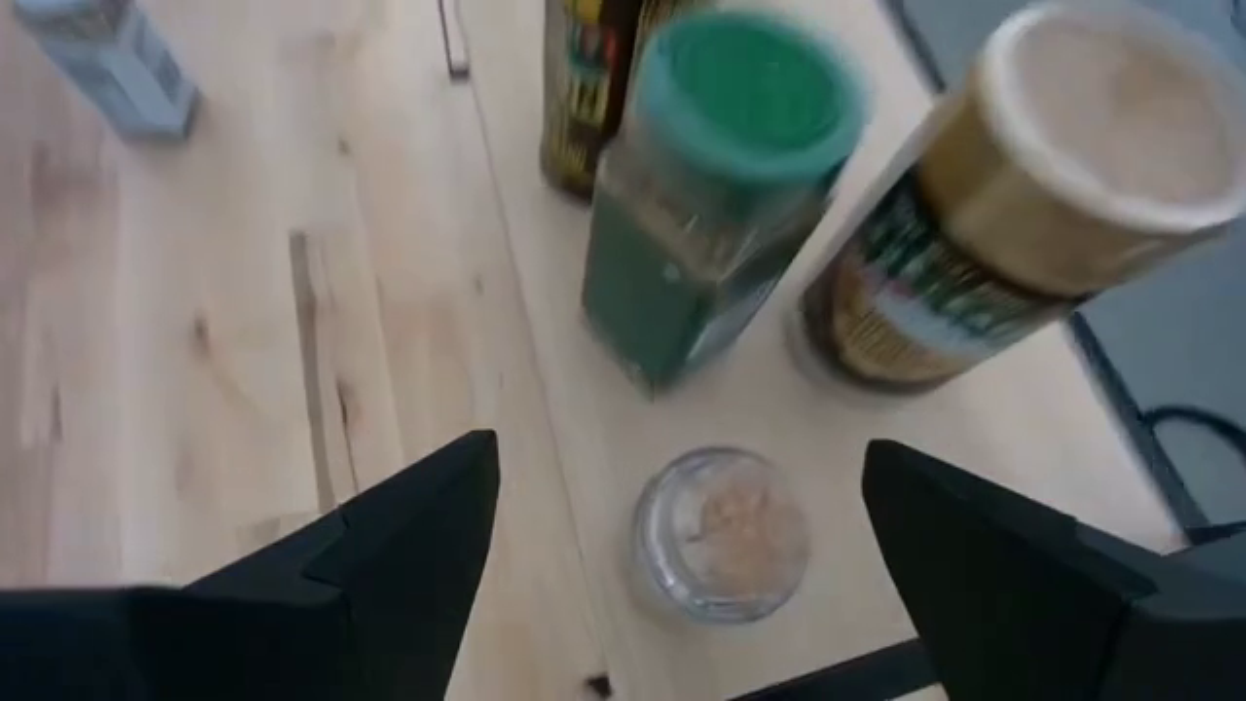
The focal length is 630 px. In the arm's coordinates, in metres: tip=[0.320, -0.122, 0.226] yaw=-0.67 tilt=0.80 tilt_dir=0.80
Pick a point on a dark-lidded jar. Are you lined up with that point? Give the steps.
Dark-lidded jar: pixel (732, 147)
Spot straight below the gripper: (654, 506)
Offset right in the image ≈ 0.008 m
Offset up in the image ≈ 0.053 m
Image right, in the arm's axes = (cos(yaw), sin(yaw)) = (cos(-0.67), sin(-0.67)) = (0.784, -0.621)
Image up, in the arm's axes = (-sin(yaw), cos(yaw)) = (0.621, 0.784)
Move = offset right × image right + offset up × image up = 0.008 × (0.784, -0.621) + 0.053 × (0.621, 0.784) = (0.039, 0.037) m
Target = tip + move = (0.320, -0.122) + (0.039, 0.037) = (0.359, -0.085) m
Distance to move = √(0.039² + 0.037²) = 0.054 m
Lined up (within 0.02 m)? 0.054 ≥ 0.02, so no
